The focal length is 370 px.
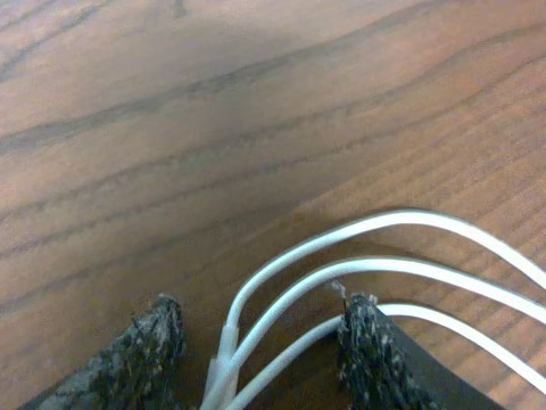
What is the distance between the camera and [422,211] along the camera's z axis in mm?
119

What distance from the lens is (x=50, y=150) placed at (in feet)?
0.399

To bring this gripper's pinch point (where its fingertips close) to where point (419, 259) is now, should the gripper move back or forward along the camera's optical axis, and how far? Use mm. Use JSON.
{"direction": "forward", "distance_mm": 18}

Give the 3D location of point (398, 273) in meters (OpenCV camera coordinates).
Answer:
(0.037, 0.020, 0.110)

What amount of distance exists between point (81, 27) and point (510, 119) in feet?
0.562

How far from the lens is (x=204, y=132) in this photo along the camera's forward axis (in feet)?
0.421

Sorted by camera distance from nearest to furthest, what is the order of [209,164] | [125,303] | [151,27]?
[125,303] < [209,164] < [151,27]

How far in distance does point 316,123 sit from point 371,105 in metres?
0.022

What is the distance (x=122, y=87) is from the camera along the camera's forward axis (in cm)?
13.5

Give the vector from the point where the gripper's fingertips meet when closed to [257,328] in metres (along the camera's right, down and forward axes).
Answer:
(0.001, -0.002, 0.003)

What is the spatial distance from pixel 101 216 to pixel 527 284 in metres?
0.129

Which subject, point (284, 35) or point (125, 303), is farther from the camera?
point (284, 35)

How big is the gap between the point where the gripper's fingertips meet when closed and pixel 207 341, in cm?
1.2

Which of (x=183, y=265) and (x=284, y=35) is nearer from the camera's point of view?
(x=183, y=265)

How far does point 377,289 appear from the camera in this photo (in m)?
0.108

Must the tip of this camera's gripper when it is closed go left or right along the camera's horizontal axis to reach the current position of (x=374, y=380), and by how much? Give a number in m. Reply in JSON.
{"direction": "right", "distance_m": 0.023}

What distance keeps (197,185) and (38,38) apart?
0.097 meters

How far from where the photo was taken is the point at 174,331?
0.307 feet

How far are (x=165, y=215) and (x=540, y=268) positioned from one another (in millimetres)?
114

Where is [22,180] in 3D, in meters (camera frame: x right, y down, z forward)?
(-0.083, -0.008, 0.116)

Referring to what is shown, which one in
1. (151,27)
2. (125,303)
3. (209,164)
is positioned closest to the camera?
(125,303)

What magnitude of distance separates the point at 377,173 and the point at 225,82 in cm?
6.5

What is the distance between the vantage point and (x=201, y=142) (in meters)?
0.126

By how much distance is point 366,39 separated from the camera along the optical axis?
0.152 m

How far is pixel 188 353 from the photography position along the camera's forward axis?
9.4 centimetres

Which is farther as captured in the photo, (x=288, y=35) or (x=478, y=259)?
(x=288, y=35)

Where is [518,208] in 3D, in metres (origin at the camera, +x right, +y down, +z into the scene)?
(0.078, 0.001, 0.122)
